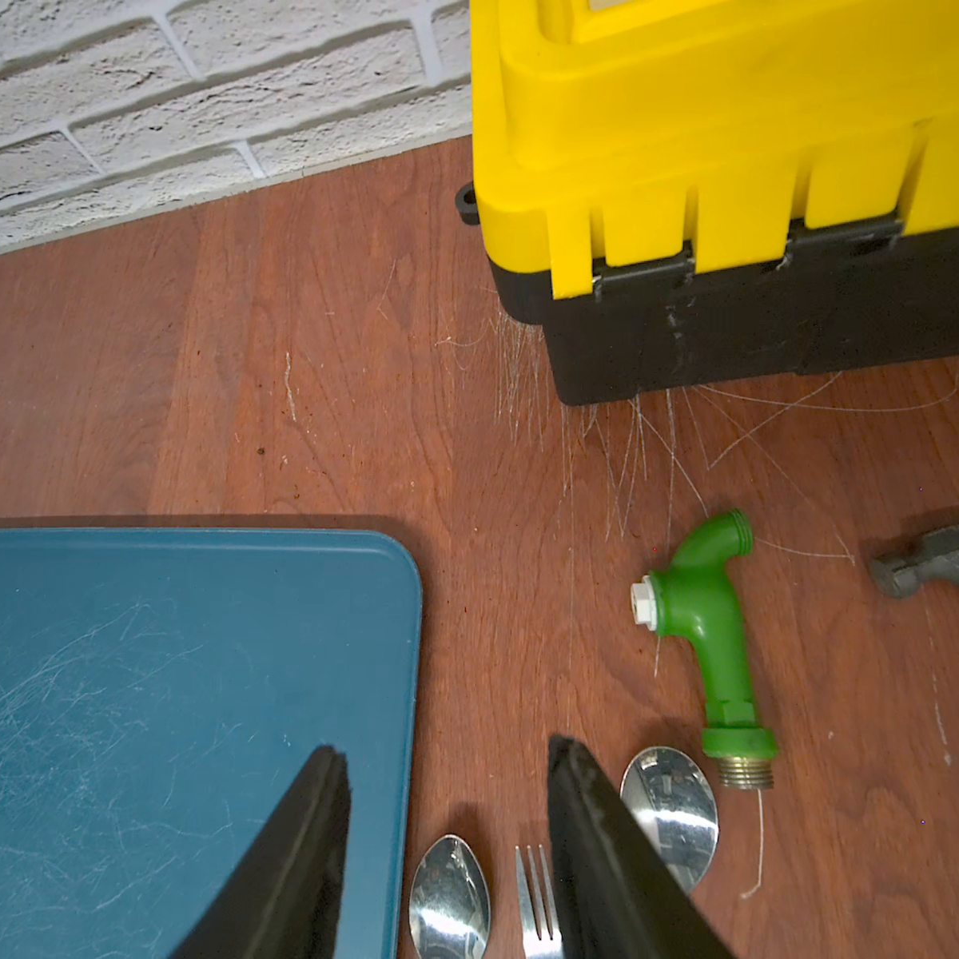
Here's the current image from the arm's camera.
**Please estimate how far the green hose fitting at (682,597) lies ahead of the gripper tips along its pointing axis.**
About 11.8 centimeters

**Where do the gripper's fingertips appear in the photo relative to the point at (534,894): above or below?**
Above

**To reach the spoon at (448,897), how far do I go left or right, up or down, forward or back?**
Left: 0.3 centimeters / down: 15.6 centimeters / forward: 6.2 centimeters

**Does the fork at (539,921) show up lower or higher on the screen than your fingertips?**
Lower

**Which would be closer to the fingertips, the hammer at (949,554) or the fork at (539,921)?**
The fork

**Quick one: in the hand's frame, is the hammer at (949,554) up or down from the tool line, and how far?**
Down: 3.4 centimeters

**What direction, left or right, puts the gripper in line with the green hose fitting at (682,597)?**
Right

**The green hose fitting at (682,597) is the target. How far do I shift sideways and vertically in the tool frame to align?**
Right: 9.5 centimeters / down: 5.6 centimeters

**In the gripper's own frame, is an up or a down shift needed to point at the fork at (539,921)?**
Down

